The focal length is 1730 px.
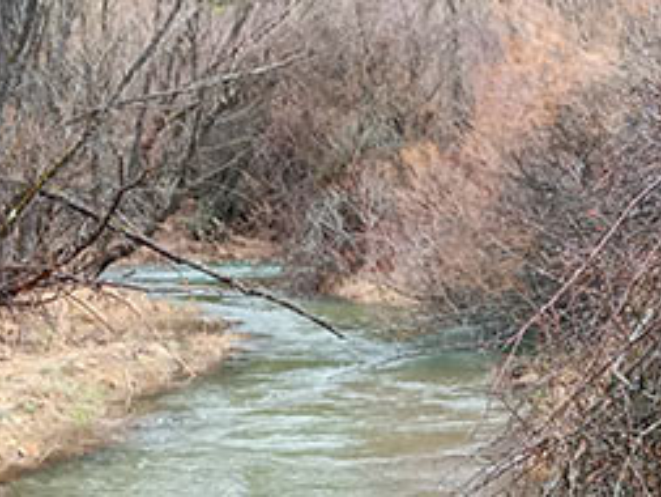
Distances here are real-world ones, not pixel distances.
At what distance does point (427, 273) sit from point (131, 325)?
8.53ft

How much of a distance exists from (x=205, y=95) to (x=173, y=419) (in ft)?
15.3

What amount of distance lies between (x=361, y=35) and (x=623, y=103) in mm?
11230

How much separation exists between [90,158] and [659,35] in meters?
4.50

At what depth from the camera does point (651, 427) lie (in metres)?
4.54

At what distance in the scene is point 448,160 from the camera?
1524 cm

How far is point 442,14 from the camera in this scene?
22.1m

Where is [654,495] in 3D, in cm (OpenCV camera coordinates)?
(86, 66, 468)

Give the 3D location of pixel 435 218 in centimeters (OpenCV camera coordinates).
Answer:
(84, -24, 1423)

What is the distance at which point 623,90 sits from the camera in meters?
12.4

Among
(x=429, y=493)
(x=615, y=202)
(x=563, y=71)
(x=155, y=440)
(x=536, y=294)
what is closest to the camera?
(x=615, y=202)

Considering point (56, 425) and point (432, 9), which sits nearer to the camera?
point (56, 425)

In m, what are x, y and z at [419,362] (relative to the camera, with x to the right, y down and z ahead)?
(0.67, 0.86, 13.26)

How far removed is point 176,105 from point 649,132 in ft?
29.8

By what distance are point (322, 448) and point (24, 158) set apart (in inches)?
155

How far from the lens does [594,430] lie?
480cm

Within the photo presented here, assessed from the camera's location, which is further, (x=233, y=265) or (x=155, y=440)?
(x=233, y=265)

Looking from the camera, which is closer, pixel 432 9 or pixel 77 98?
pixel 77 98

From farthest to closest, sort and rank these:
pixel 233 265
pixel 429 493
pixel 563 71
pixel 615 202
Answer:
1. pixel 233 265
2. pixel 563 71
3. pixel 429 493
4. pixel 615 202

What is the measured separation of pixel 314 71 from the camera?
76.2 ft

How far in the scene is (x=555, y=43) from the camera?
1568 cm

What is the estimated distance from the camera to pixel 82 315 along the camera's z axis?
46.6ft

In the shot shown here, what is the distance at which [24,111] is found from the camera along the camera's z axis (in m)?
12.5
